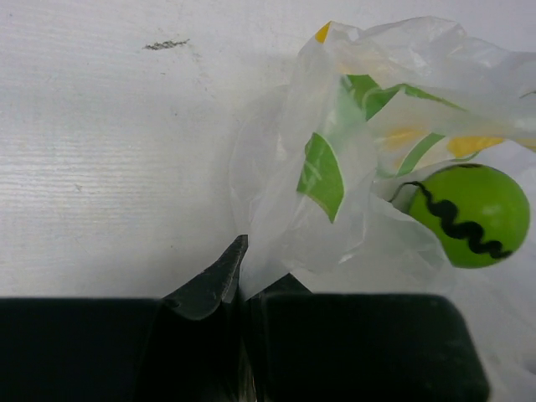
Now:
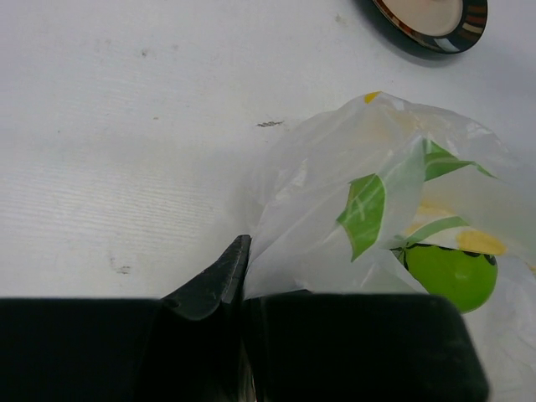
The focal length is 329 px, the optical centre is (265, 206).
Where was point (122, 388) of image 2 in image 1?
on the gripper
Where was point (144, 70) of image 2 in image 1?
out of view
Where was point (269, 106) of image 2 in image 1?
[161, 16]
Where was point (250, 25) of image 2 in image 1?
out of view
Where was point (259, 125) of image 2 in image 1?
[147, 47]
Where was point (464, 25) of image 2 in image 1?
out of view
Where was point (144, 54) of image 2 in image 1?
out of view
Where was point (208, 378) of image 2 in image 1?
on the gripper
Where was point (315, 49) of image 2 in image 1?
out of view
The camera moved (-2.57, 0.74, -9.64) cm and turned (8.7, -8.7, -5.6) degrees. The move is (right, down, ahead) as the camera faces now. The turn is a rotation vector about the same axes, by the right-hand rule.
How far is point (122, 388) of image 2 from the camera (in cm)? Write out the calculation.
Match in image 1: it moves with the camera, so can't triangulate
Depth by eye ~ 2.9 cm
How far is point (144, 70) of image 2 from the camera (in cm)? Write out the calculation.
Match in image 1: out of view, so can't triangulate
Depth by eye ~ 28.6 cm
